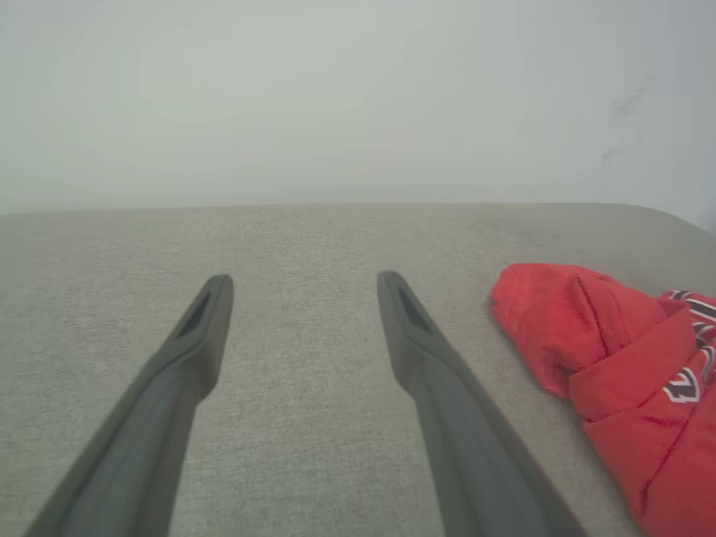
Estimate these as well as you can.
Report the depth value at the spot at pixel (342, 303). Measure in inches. 12.0in
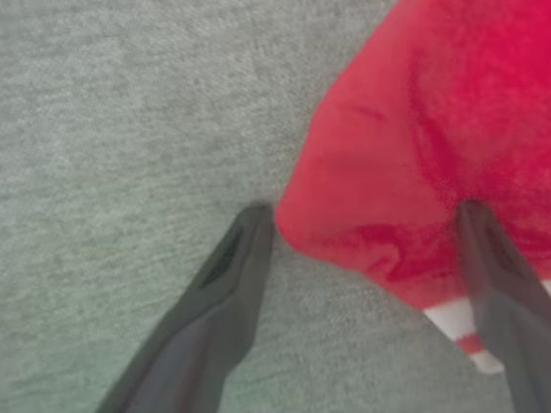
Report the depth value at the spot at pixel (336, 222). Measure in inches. 3.8in
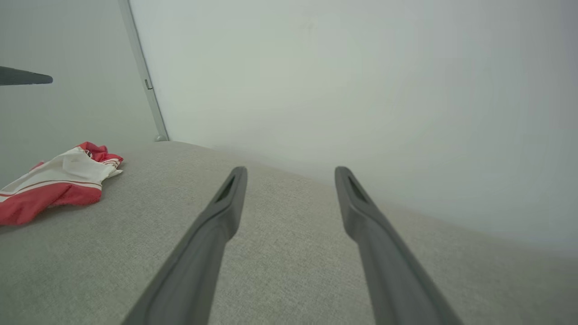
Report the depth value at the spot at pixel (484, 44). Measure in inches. 12.9in
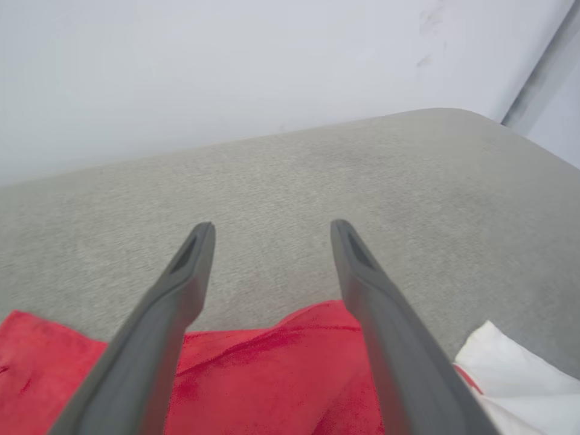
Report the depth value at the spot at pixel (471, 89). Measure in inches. 32.0in
